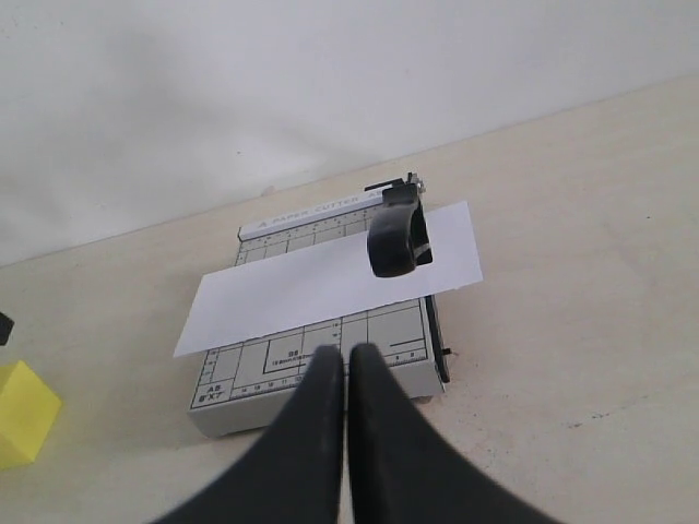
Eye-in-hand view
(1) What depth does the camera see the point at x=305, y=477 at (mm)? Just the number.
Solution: 69
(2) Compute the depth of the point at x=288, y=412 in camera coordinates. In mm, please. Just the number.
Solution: 87
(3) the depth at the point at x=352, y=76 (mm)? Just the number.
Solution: 598
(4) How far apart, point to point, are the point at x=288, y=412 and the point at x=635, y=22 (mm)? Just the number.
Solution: 608
